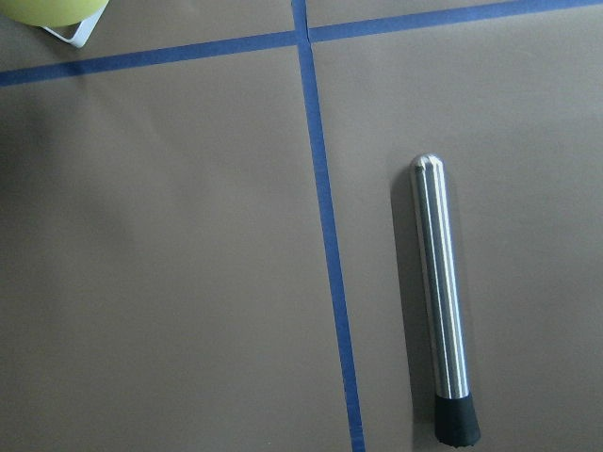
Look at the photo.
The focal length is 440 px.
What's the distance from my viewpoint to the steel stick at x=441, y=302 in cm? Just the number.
31.0
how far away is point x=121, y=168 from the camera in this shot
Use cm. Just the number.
31.0
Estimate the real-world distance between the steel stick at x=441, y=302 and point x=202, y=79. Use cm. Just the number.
22.9
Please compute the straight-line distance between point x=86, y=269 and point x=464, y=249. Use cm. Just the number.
27.6
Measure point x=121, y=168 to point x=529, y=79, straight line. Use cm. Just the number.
29.7
